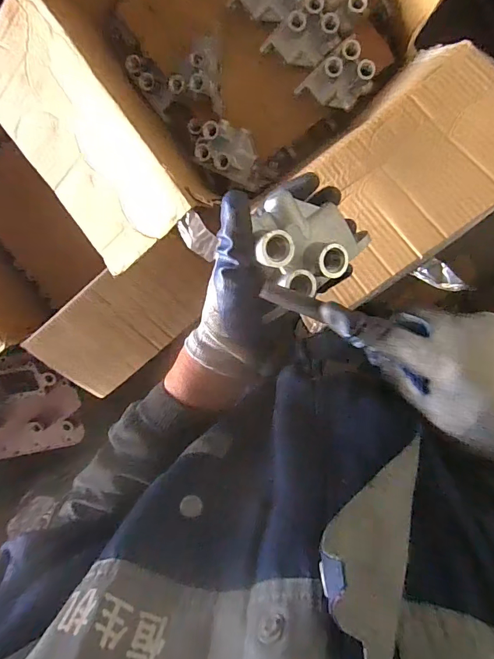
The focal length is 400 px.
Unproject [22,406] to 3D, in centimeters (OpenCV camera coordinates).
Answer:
(-59.1, 20.1, 114.6)

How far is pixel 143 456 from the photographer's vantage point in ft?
1.148

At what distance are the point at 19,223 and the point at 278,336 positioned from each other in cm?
88.5

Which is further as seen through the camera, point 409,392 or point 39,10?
point 39,10

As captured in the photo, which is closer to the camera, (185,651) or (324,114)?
(185,651)

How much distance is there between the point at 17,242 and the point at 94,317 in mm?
365

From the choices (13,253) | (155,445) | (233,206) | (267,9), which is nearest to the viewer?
(233,206)

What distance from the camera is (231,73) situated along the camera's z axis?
2.229 feet

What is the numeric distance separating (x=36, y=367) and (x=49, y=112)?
69.2cm

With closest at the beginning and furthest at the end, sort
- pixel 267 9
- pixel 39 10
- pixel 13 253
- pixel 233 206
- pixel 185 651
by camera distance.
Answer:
pixel 185 651, pixel 233 206, pixel 39 10, pixel 267 9, pixel 13 253

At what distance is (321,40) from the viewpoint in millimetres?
593

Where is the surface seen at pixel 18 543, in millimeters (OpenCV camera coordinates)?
(-165, 156, 319)

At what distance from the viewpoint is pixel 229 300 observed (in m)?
0.314

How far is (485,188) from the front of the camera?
0.444 metres

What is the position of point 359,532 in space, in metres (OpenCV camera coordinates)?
(0.056, 0.099, 0.198)

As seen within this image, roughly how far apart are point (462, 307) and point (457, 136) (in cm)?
79.8

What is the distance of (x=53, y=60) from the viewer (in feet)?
1.847

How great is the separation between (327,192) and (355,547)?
26.7 centimetres

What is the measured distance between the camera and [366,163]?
0.505 metres

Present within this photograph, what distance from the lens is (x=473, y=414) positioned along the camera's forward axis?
0.819 ft

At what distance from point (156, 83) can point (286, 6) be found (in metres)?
0.243

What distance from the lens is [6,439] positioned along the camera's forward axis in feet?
3.947

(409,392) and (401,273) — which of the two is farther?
(401,273)
